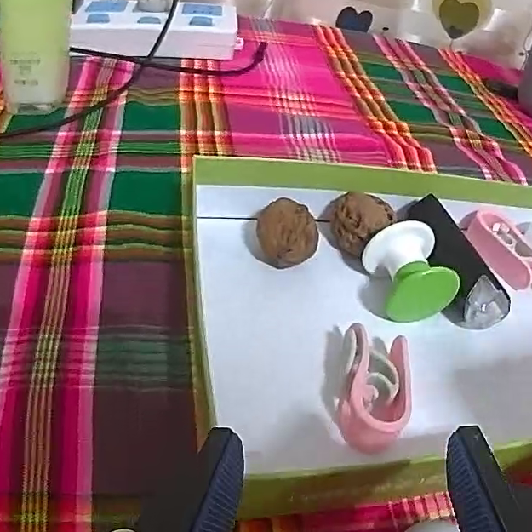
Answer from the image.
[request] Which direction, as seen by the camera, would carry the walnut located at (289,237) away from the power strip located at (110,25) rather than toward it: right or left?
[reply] right
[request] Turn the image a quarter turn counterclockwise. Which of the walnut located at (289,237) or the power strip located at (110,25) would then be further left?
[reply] the power strip
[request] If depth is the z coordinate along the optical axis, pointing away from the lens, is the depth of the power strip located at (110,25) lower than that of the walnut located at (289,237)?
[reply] no
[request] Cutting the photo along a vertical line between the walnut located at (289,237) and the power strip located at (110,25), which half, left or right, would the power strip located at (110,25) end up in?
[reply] left
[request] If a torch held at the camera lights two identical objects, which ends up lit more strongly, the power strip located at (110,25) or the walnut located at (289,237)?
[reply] the walnut
